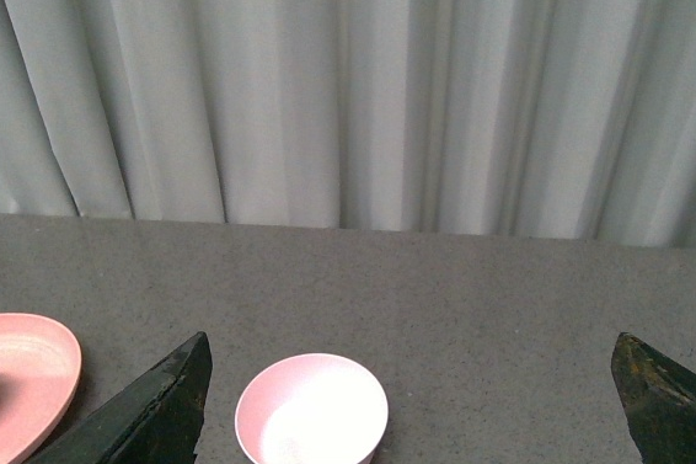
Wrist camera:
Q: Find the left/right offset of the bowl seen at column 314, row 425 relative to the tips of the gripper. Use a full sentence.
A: The left/right displacement of the bowl relative to the tool tip is 51mm to the left.
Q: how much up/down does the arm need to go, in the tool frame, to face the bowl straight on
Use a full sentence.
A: From the hand camera's perspective, the bowl is offset from the gripper centerline by 289mm down.
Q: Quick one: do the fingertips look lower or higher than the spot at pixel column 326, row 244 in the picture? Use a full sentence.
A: In the picture, the fingertips appear lower than the spot at pixel column 326, row 244.
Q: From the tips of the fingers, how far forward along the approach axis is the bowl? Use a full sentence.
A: The gripper's remaining advance to be level with the bowl is 211mm.
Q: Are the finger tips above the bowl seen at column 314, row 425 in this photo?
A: Yes.
